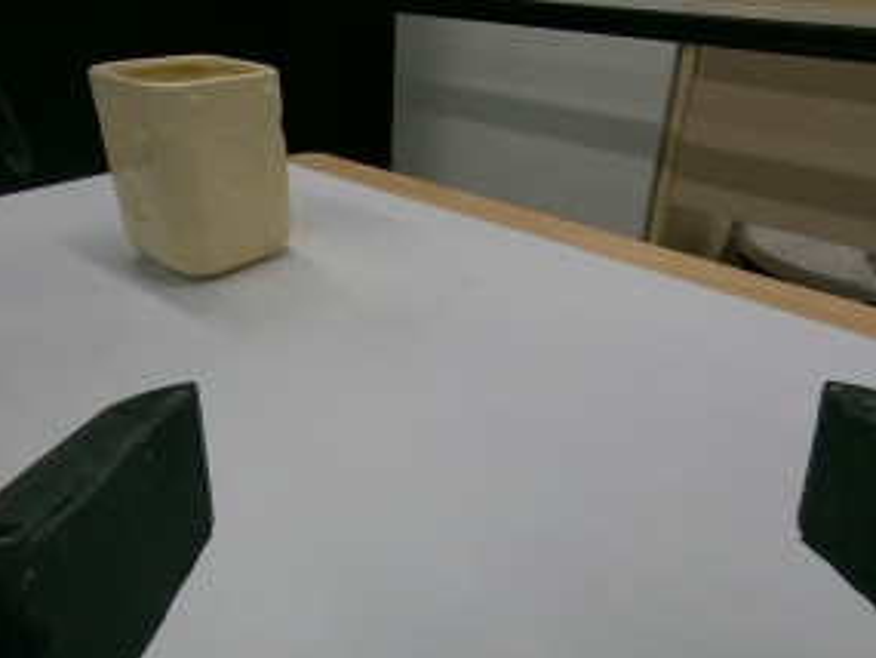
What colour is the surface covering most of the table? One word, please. White
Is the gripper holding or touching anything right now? No, the gripper's fingers are open with nothing between them.
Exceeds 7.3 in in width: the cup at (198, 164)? no
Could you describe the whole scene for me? A pale yellow, squarish ceramic container stands on a white tabletop with a light wooden edge. Two dark gripper fingers reach in from the lower left and right. Behind the table there is a dark area on the left, with a grey panel and a brownish panel further right.
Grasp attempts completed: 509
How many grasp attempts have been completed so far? 509 grasp attempts have been completed.
